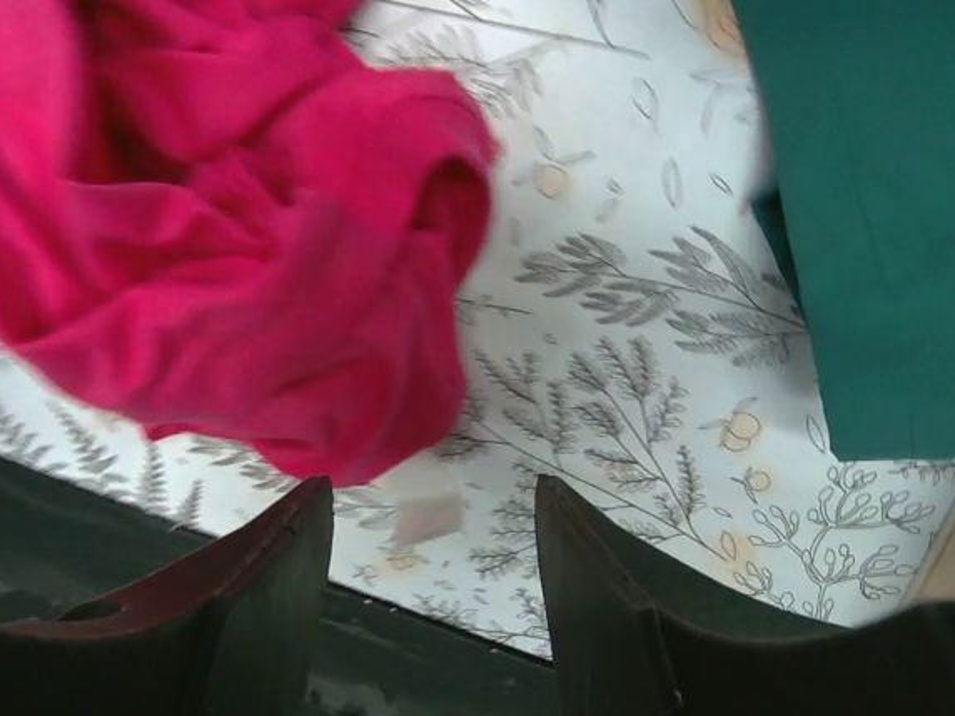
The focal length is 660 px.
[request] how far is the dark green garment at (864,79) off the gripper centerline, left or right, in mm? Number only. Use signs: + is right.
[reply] +102
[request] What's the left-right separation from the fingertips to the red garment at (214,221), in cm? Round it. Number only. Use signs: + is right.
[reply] -5
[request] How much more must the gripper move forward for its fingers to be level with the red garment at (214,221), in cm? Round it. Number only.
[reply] 4
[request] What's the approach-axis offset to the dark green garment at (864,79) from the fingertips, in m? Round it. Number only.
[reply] 0.08
